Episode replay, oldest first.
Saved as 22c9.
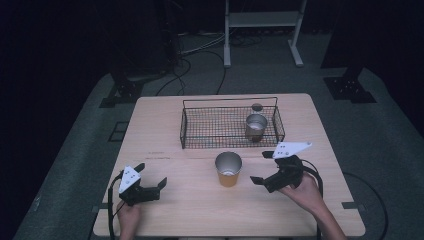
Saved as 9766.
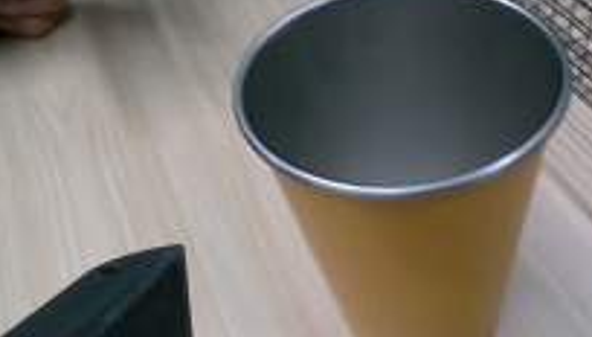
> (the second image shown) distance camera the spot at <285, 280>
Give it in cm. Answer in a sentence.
I'd say 26.1 centimeters.
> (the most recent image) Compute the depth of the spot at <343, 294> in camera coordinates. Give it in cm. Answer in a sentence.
The spot at <343, 294> sits about 19.5 centimeters away.
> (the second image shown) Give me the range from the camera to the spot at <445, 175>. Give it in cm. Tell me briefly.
Looks like 21.9 centimeters.
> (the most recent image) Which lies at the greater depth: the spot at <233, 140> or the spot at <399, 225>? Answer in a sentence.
The farther one is the spot at <233, 140>.
